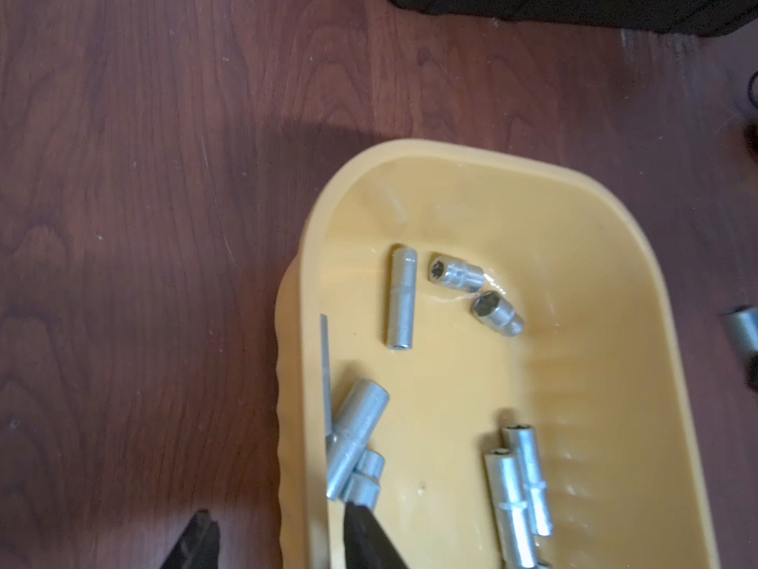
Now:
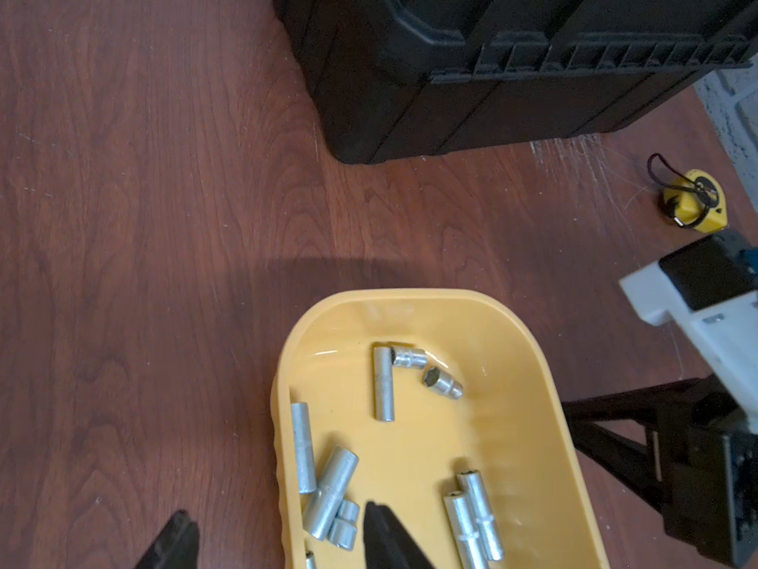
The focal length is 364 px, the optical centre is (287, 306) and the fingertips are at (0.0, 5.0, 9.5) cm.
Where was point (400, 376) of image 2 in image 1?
[441, 298]
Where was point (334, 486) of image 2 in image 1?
[356, 431]
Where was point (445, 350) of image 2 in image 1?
[505, 270]
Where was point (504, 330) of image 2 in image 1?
[606, 242]
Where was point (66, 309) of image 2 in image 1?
out of view
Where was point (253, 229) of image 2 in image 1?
[264, 72]
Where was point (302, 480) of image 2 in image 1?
[322, 416]
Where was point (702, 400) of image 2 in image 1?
out of view
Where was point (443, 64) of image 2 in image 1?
out of view
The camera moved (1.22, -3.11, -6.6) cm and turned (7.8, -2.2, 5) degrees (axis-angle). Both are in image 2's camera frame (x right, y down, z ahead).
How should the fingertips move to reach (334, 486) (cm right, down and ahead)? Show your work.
Match in image 1: (356, 431)
Lens distortion: small
Without the rotation = (356, 431) rotated by (-7.8, 2.2, -5) degrees = (389, 483)
Shift in x = 389 - 334 = 55 px
Pixels from centre = 389 - 287 = 102 px
Depth = (focal length × move right - pixels from centre × move ahead) / shift = (364 × 1.22 - 102 × (-6.6)) / 55 = (444.08 - (-673.2)) / 55 = 1117.28 / 55 = 20.3 cm
Right of the camera ≈ 2.7 cm
Down from the camera ≈ 9.4 cm
From the fingertips = (right, down, depth) - fingertips = (2.7, 9.4, 20.3) - (0.0, 5.0, 9.5) = (2.7, 4.4, 10.8) cm
Is that point where the fingertips would close? no
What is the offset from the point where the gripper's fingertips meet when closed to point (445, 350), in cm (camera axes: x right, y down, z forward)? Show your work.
Match in image 1: (505, 270)
Lens distortion: small
Without the rotation = (505, 270) rotated by (-7.8, 2.2, -5) degrees = (521, 300)
Shift in x = 521 - 445 = 76 px
Pixels from centre = 521 - 287 = 234 px
Depth = (focal length × move right - pixels from centre × move ahead) / shift = (364 × 1.22 - 234 × (-6.6)) / 76 = (444.08 - (-1544.4)) / 76 = 1988.48 / 76 = 26.2 cm
Right of the camera ≈ 11.4 cm
Down from the camera ≈ 3.0 cm
From the fingertips = (right, down, depth) - fingertips = (11.4, 3.0, 26.2) - (0.0, 5.0, 9.5) = (11.4, -2.0, 16.7) cm
Is that point where the fingertips would close? no
